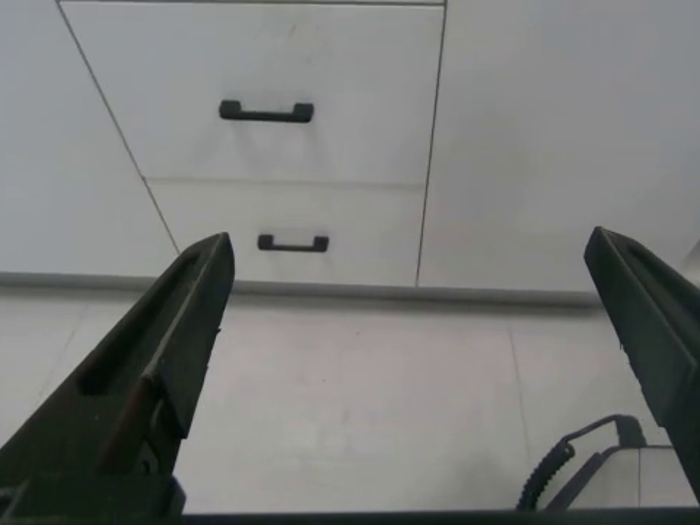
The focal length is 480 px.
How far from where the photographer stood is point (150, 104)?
0.548 m

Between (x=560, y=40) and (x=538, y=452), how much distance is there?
561mm

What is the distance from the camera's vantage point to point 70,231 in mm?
734

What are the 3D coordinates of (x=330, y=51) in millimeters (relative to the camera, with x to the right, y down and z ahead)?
(-19, -212, 484)

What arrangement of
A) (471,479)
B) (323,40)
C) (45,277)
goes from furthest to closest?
(45,277), (471,479), (323,40)

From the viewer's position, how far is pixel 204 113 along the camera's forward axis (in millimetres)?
552

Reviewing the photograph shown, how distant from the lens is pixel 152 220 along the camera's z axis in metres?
0.702

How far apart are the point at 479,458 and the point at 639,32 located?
576mm

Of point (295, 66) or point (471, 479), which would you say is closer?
point (295, 66)

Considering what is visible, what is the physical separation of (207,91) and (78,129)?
178 mm

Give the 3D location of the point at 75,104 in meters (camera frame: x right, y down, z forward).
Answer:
(-0.309, -0.178, 0.557)

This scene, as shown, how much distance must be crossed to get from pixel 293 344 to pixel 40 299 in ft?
1.546

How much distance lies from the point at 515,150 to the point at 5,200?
68.9cm

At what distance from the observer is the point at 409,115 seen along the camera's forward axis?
53.5 centimetres

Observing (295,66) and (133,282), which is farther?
(133,282)

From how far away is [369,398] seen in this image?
0.756 metres

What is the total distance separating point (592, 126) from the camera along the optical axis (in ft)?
1.728

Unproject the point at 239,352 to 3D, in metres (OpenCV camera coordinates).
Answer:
(-0.183, 0.151, 0.813)

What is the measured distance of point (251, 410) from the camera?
75.1cm

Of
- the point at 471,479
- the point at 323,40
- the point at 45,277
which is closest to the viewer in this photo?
the point at 323,40

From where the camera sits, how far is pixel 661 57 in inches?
18.17

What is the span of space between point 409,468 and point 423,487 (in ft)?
0.107
